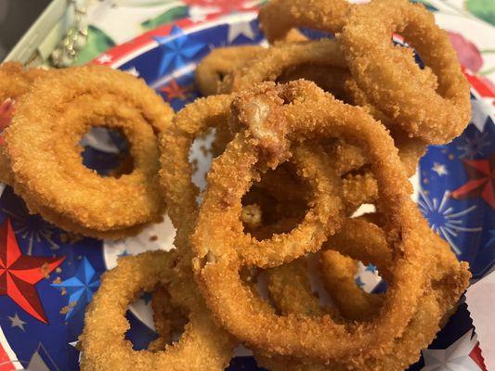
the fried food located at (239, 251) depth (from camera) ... 25.6 cm.
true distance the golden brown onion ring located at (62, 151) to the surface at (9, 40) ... 8.4 cm.
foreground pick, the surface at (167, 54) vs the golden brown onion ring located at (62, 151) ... The golden brown onion ring located at (62, 151).
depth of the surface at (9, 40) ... 34.7 cm.
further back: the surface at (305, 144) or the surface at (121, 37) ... The surface at (121, 37).
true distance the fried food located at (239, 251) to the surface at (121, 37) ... 13.9 cm.
